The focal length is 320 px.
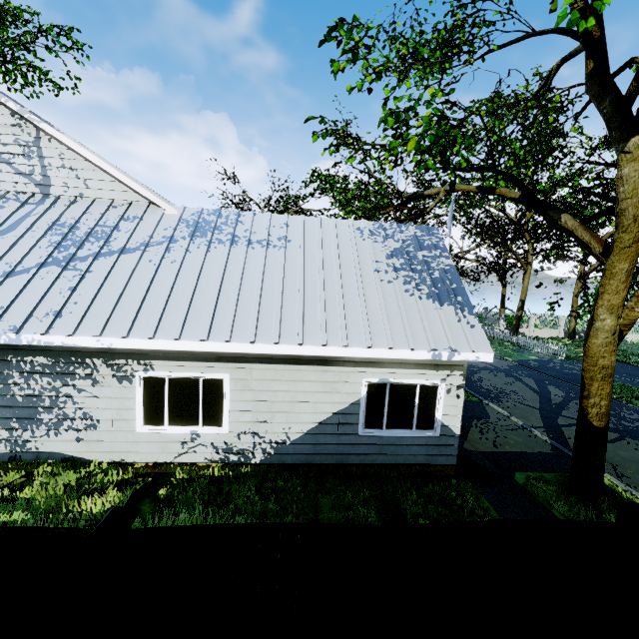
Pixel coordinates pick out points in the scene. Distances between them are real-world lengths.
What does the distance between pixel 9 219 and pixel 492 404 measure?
17535 mm

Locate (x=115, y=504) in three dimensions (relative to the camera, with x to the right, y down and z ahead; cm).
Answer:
(-371, 336, 580)

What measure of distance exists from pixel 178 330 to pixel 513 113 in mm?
16809

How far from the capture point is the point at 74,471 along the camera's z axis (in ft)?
22.1

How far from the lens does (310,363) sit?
725cm

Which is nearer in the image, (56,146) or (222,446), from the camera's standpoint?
(222,446)

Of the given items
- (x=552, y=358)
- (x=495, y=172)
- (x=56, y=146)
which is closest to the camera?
(x=495, y=172)

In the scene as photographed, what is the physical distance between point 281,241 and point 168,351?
4113 millimetres

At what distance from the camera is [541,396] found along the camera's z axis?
15.1m

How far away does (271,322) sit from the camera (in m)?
6.98

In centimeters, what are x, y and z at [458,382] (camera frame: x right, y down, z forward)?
(332, 151, 762)

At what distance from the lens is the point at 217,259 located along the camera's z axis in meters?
8.12

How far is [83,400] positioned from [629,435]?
1684cm

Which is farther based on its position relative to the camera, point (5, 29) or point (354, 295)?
point (5, 29)

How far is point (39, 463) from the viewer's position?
275 inches

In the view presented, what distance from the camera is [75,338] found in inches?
247

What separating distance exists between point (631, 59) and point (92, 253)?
1355 cm

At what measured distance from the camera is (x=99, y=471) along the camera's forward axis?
22.3 feet

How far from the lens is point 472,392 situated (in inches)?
597

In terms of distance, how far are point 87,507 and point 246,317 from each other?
455cm

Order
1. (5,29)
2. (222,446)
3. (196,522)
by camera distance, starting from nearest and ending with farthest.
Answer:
1. (196,522)
2. (222,446)
3. (5,29)

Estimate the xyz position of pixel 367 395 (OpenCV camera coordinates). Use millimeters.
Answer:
(1140, 1798, 7520)

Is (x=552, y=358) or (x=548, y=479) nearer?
(x=548, y=479)
